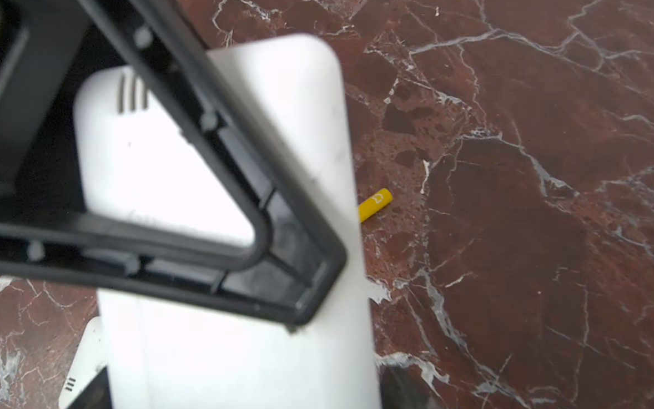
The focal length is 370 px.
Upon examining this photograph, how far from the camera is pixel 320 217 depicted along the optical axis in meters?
0.062

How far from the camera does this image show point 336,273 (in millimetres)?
63

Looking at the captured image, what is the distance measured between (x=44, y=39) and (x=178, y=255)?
0.130 ft

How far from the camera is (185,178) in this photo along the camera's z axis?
62 mm

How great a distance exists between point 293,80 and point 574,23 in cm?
39.5

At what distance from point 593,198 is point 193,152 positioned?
31.2cm

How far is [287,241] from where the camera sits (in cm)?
6.2

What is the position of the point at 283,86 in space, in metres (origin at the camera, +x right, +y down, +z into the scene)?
(-0.008, -0.020, 0.066)

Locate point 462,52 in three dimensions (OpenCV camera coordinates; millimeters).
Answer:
(114, -126, 351)

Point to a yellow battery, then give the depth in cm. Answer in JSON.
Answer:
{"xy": [375, 204], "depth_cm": 27.9}

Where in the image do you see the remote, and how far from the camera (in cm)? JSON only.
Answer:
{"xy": [234, 353], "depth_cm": 6.8}

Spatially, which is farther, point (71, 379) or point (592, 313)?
point (592, 313)

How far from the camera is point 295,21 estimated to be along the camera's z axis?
0.360 meters

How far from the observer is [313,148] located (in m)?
0.067

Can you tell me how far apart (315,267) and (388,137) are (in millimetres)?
261

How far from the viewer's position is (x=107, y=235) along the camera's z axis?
55 mm

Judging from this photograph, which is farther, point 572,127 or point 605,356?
point 572,127

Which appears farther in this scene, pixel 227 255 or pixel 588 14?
pixel 588 14

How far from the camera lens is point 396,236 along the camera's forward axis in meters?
0.280
